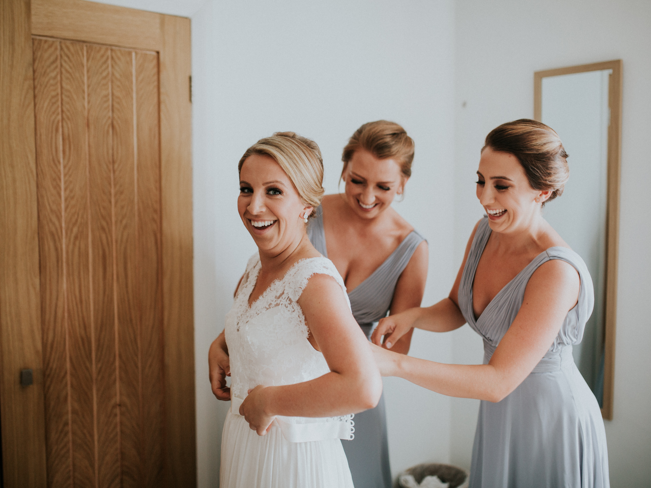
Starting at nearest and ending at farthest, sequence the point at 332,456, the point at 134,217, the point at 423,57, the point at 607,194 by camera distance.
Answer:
the point at 332,456 < the point at 134,217 < the point at 607,194 < the point at 423,57

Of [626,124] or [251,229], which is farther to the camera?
[626,124]

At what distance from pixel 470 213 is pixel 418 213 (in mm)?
330

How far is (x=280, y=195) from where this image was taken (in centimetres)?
132

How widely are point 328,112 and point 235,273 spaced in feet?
2.89

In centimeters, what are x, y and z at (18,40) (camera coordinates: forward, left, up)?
(167, 103, 68)

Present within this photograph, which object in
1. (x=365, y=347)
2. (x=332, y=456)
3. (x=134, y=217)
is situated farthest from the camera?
(x=134, y=217)

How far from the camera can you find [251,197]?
4.42 feet

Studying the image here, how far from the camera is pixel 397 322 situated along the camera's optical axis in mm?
1677

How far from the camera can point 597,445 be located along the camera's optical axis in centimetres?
154

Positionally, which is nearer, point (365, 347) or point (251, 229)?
point (365, 347)

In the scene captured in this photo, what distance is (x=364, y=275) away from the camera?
1.93 m

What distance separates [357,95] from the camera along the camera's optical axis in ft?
8.14

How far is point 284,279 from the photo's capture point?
1290 millimetres

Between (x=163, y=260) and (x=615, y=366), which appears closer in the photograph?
(x=163, y=260)

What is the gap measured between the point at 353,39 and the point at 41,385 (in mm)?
2009

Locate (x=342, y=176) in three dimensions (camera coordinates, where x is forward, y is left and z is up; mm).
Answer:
(1943, -67, 263)

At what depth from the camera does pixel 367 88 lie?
2523 mm

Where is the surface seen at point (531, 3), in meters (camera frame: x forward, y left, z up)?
(2.58, -1.06, 1.24)

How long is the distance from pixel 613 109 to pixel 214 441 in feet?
7.46

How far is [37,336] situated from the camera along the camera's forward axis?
1766 millimetres

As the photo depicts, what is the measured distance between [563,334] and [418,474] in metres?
1.71

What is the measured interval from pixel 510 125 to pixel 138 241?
139 cm
